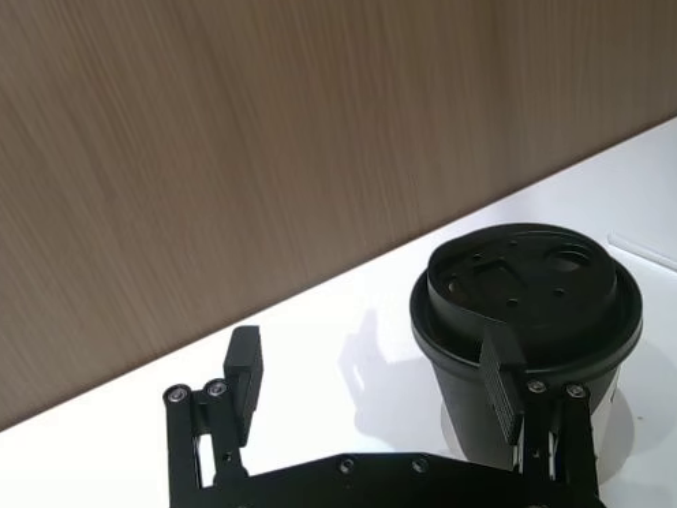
distance camera to the surface at (406,92) - 36 cm
camera depth of the surface at (41,458) - 34 cm
the surface at (307,100) camera range - 34 cm
the surface at (554,131) camera depth - 44 cm
range the surface at (41,458) to the surface at (97,458) - 4 cm
farther of the surface at (563,277) and the surface at (340,133) - the surface at (340,133)
depth of the surface at (97,458) - 33 cm
